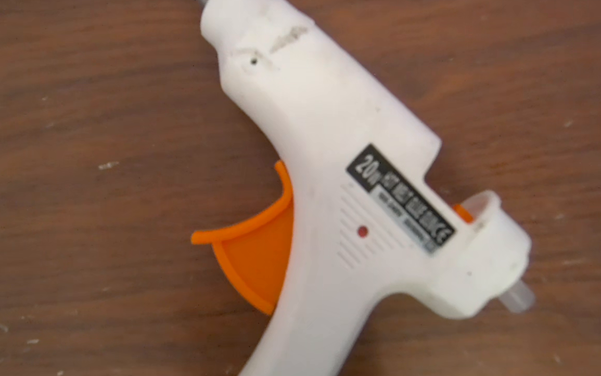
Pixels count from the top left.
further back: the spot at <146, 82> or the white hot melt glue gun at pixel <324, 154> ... The spot at <146, 82>
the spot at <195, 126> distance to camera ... 11 centimeters
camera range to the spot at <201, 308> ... 11 centimeters
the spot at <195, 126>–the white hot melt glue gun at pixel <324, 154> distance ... 5 centimeters
